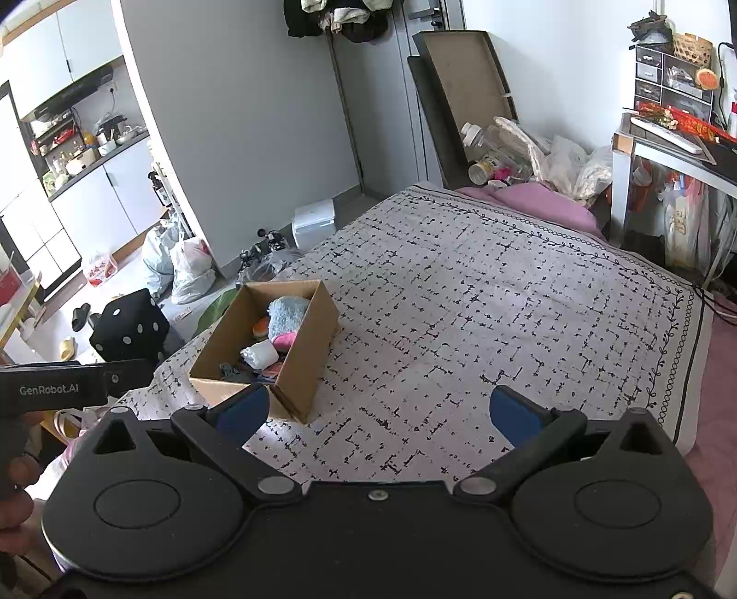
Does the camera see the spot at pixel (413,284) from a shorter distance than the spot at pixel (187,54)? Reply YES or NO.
YES
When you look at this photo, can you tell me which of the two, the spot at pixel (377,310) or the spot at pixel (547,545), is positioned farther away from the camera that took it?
Farther: the spot at pixel (377,310)
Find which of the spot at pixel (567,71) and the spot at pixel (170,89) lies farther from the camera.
The farther one is the spot at pixel (170,89).
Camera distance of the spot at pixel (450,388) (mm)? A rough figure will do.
Looks like 425 mm.
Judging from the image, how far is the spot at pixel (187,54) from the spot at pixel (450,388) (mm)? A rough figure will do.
1473 mm
